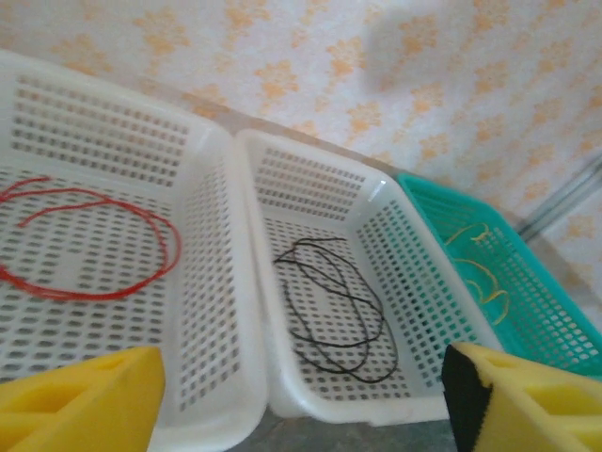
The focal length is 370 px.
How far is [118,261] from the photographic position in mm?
360

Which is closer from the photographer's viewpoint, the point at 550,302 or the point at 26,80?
the point at 26,80

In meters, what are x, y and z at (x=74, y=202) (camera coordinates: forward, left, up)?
(0.383, 0.231, 0.025)

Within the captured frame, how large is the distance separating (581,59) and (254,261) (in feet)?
1.888

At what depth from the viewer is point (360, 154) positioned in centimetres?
58.4

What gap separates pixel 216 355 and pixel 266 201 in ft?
0.924

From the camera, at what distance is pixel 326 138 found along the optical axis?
1.807 feet

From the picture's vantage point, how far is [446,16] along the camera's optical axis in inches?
18.00

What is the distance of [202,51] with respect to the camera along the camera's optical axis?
43.1 cm

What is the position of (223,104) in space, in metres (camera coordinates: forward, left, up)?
(0.481, 0.095, 0.160)

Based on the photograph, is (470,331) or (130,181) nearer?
(470,331)

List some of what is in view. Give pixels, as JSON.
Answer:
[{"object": "red cable", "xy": [93, 240]}]

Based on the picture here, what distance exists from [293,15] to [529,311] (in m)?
0.566

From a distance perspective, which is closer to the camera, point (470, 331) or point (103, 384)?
point (103, 384)

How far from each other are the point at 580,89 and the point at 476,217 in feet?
0.838

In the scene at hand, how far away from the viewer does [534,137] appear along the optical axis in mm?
629

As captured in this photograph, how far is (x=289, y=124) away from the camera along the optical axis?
20.54 inches

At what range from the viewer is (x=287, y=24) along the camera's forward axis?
1.405 feet
